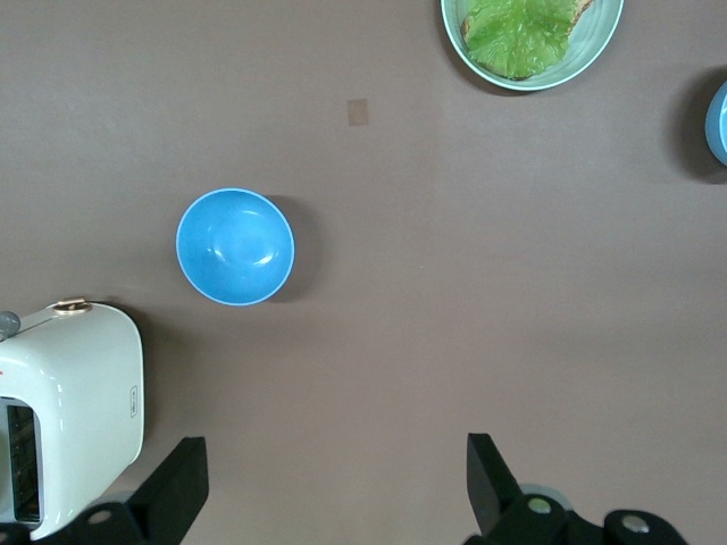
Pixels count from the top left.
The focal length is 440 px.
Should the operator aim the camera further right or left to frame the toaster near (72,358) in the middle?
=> Left
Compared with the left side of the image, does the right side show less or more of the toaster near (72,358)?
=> Less
